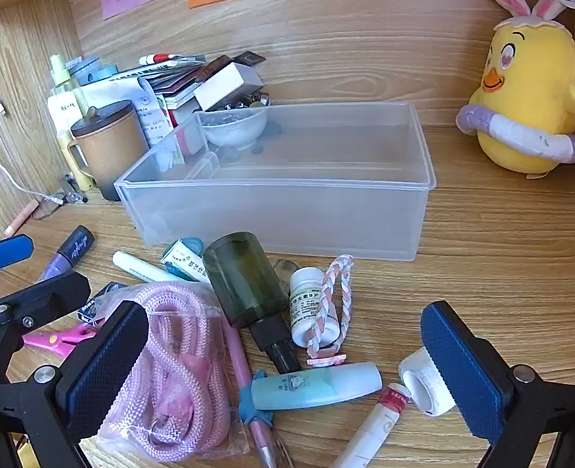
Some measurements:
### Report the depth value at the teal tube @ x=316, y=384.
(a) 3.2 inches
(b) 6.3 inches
(b)

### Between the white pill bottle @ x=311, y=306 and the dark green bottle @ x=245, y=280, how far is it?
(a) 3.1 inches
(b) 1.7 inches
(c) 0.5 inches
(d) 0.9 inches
(b)

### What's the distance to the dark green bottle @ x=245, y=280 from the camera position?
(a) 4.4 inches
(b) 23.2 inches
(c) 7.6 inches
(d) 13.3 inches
(c)

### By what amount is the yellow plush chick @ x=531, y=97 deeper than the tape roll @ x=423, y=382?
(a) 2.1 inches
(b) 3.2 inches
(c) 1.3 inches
(b)

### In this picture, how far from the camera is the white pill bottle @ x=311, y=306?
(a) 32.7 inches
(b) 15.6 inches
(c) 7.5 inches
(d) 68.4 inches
(c)

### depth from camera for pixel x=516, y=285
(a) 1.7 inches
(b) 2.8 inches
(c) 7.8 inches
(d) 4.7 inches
(c)

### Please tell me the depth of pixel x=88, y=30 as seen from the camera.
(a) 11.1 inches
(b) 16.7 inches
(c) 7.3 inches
(b)

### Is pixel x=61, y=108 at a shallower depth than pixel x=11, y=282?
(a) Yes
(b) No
(b)

